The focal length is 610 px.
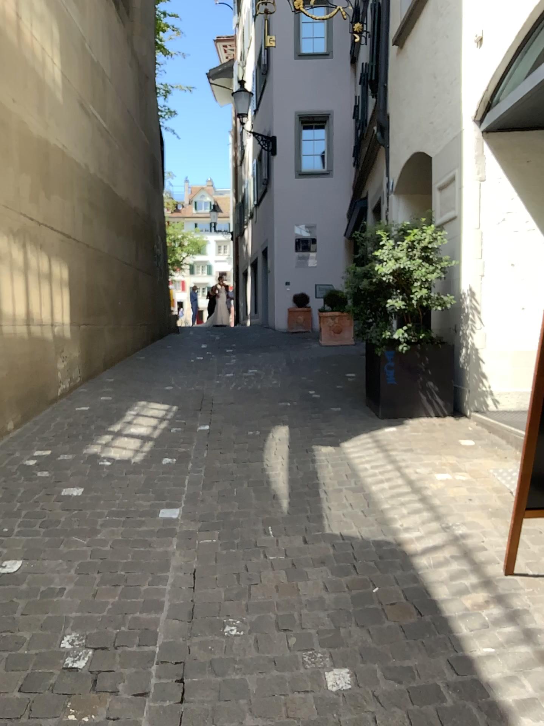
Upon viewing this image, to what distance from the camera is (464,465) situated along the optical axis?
147 inches

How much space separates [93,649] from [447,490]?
2.04 m

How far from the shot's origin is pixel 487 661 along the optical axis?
200 cm

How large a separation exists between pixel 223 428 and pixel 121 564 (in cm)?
228

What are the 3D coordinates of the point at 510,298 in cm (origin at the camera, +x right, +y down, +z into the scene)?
(190, -51, 488)

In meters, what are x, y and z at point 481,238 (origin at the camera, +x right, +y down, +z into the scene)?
(1.71, -1.00, 4.99)

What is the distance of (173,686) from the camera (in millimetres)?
1957

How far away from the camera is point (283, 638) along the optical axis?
218cm

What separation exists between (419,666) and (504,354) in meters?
3.38

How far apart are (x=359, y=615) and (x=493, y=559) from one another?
2.40 ft

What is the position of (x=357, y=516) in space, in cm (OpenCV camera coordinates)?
(43, 79, 311)

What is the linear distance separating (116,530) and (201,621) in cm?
88

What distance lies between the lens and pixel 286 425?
495cm

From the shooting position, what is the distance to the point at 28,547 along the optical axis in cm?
281

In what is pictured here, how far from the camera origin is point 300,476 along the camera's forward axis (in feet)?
12.2

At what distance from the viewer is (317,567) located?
8.66ft

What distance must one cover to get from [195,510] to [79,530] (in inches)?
23.9

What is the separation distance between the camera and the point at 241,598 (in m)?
2.43
